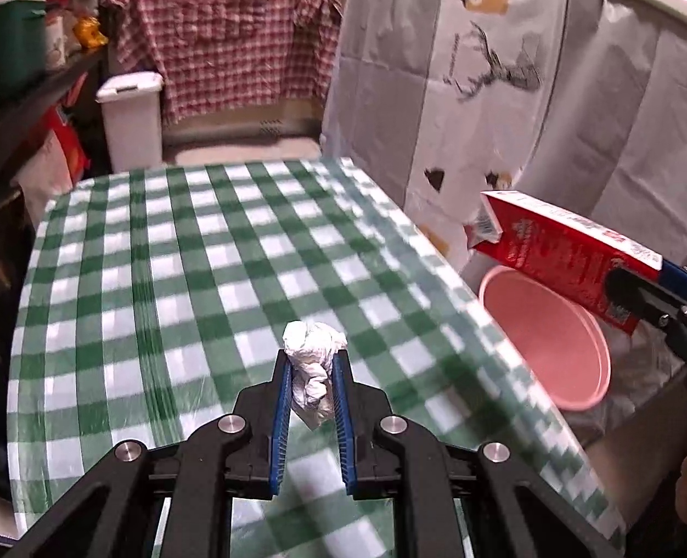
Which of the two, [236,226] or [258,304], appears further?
[236,226]

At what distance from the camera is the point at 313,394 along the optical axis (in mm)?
111

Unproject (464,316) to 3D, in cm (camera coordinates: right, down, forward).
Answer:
(12.7, 3.9, 33.7)

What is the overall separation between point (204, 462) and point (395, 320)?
27.0 cm

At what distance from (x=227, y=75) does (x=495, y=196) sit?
1128 mm

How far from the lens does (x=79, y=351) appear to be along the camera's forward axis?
215mm

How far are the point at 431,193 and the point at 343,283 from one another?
0.559 meters

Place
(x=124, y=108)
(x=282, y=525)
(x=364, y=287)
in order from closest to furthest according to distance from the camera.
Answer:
(x=282, y=525) < (x=364, y=287) < (x=124, y=108)

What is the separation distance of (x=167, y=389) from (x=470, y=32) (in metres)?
0.788

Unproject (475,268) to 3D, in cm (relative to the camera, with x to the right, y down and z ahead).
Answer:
(27.3, -2.2, 66.0)

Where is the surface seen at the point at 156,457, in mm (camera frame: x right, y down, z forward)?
(-43, 43, 62)

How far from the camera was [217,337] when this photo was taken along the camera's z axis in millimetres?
263

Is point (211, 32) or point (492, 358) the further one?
point (211, 32)

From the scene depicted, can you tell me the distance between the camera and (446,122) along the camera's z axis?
0.688 metres

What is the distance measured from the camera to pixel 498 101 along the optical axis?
21.96 inches

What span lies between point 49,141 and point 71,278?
16.59 inches

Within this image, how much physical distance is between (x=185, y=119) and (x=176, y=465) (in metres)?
1.281

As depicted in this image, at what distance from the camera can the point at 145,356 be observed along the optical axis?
0.232 meters

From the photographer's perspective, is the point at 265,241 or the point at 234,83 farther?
the point at 234,83

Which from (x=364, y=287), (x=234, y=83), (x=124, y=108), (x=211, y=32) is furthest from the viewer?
(x=234, y=83)

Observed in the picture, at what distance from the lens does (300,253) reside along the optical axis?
14.07 inches

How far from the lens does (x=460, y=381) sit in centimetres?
28.0

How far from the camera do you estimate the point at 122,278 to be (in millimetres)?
280
